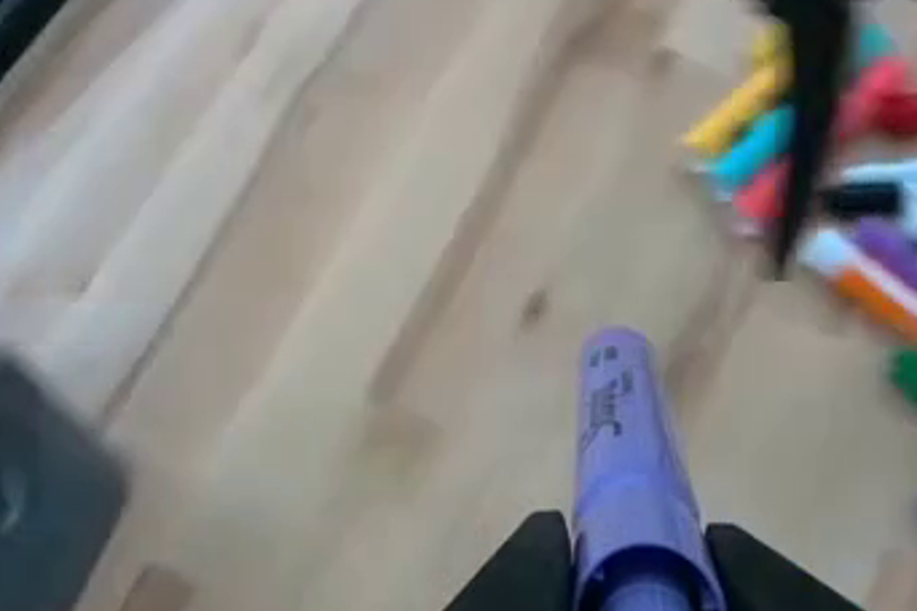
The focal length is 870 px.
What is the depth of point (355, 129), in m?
0.403
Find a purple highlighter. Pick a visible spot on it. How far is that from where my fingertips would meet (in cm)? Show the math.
Where the fingertips would meet: pixel (648, 559), depth ≈ 11.0 cm
Purple highlighter: pixel (647, 588), depth ≈ 8.9 cm
Ahead = object depth - fingertip depth = 8.9 - 11.0 = -2.1 cm
Right of the fingertips ≈ -0.2 cm
Down from the fingertips ≈ 0.0 cm
Straight-line distance = √(ahead² + right² + down²) = √((-2.1)² + (-0.2)² + 0.0²) = 2.1 cm
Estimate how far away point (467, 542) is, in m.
0.345
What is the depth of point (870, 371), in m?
0.375
